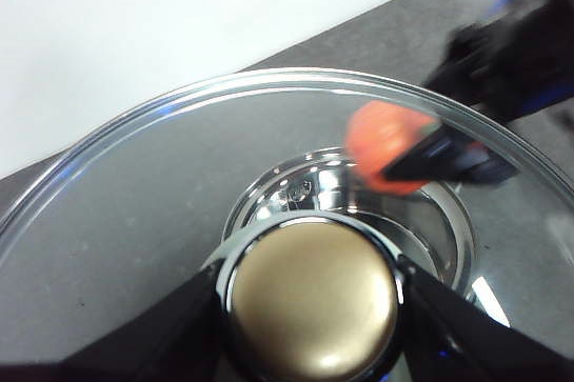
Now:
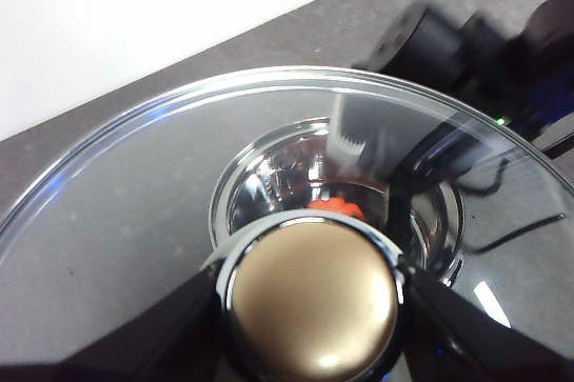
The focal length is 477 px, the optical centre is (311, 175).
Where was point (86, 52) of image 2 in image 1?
[99, 85]
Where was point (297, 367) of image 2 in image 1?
moved
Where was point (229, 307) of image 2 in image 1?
moved
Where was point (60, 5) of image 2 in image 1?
[74, 40]
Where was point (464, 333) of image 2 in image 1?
on the gripper
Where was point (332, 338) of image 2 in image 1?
moved
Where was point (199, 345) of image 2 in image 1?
on the gripper
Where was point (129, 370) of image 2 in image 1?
on the gripper
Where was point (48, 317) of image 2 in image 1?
hidden
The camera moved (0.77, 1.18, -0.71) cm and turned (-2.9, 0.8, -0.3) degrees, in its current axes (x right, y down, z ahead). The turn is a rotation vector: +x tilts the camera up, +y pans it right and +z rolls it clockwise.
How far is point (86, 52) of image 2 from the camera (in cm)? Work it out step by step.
Match in image 1: (99, 85)
Lens distortion: small
Corrected for the turn = (99, 85) rotated by (2.9, -0.8, 0.3) degrees = (89, 58)
Disparity in y = 58 - 52 = 6 px, too small to triangulate
Estimated depth ~ 72.6 cm
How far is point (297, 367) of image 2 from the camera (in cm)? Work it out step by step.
Match in image 1: it moved, so can't triangulate
Estimated depth ~ 10.0 cm
